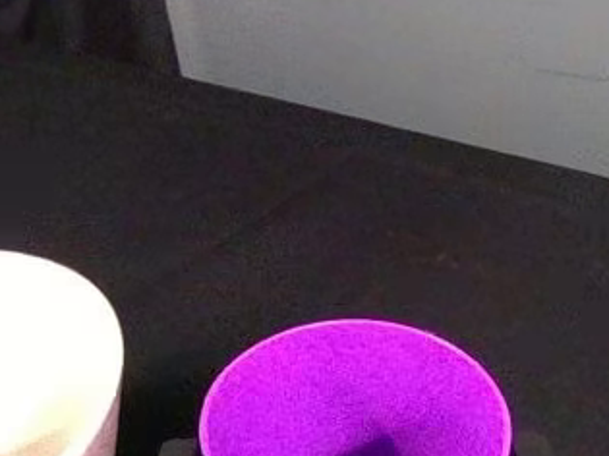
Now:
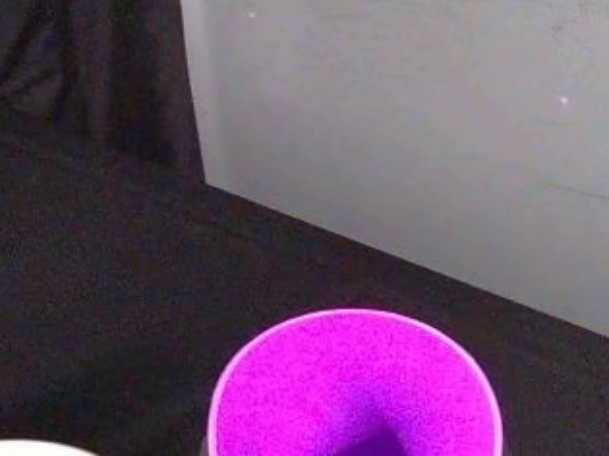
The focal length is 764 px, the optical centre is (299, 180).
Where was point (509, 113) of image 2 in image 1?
out of view
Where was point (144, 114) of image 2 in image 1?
[118, 38]
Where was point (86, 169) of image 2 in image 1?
[50, 70]
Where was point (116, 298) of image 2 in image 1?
[80, 177]
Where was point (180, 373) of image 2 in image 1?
[148, 239]
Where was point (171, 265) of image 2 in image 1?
[140, 146]
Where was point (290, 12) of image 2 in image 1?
out of view
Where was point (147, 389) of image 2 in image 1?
[112, 255]
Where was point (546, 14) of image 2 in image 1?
out of view
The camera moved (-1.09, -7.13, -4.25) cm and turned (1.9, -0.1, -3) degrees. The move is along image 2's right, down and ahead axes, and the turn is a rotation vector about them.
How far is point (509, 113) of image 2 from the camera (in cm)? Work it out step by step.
Same point in image 1: out of view, so can't triangulate
Estimated depth ≈ 77.3 cm
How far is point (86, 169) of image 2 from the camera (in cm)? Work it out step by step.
Same point in image 1: (50, 70)
Lens distortion: small
With the camera's turn undone = (50, 70) rotated by (-1.9, 0.1, 3) degrees = (58, 83)
Parallax in y = 83 − 169 = -86 px
Pixels from centre = 83 − 180 = -97 px
Depth = (focal length × move down − pixels from centre × move ahead) / parallax = (764 × (-7.13) − (-97) × (-4.25)) / (-86) = (-5447.32 − 412.25) / (-86) = -5859.57 / (-86) = 68.1 cm
